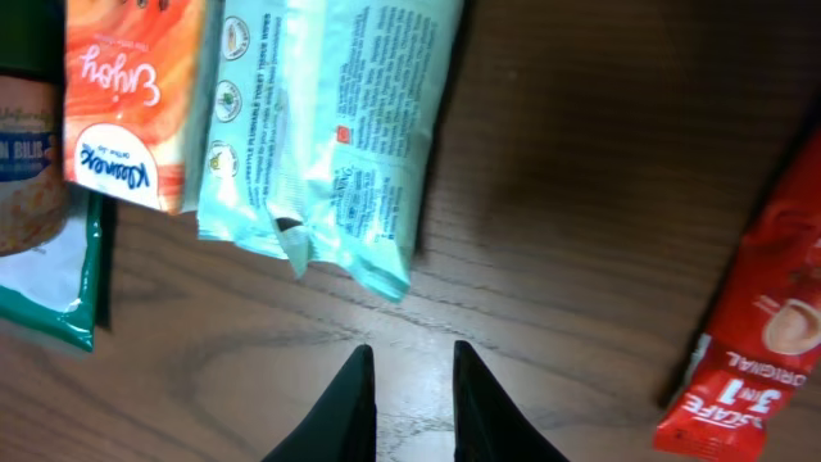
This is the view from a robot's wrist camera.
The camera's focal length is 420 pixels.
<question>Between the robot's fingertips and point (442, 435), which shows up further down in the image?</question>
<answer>point (442, 435)</answer>
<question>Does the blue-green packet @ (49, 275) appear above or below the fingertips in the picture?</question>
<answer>above</answer>
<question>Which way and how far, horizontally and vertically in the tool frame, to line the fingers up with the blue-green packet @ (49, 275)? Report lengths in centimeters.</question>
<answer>15.6 left and 2.1 down</answer>
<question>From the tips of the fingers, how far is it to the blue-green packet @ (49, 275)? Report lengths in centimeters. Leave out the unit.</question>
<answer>17.7</answer>
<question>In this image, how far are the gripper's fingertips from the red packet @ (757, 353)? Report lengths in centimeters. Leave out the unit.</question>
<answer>10.4</answer>
